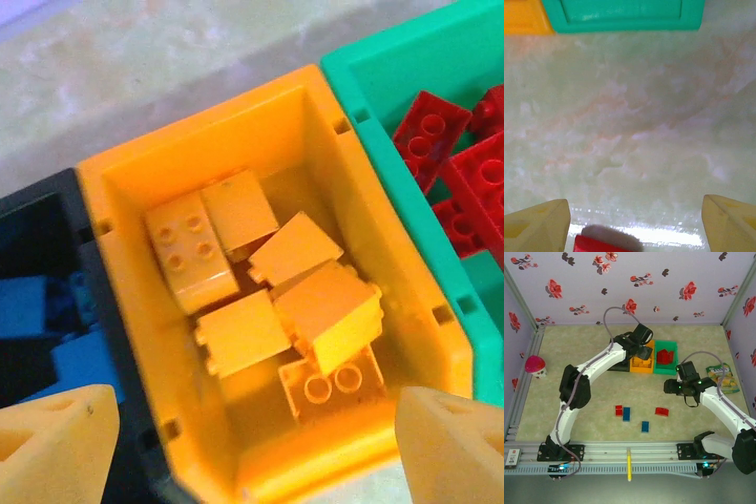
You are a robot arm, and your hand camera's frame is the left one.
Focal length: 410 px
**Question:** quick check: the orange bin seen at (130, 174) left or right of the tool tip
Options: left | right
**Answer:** left

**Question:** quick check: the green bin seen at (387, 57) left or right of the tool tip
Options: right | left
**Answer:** right

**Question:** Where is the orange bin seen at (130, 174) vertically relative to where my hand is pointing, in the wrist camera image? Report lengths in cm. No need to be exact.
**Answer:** 1 cm up

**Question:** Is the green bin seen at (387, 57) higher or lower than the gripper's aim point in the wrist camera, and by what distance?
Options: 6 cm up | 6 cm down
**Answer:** 6 cm up

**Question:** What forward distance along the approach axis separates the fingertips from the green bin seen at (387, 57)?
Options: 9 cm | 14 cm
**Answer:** 14 cm

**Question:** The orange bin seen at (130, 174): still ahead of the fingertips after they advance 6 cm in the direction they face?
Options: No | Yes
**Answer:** Yes

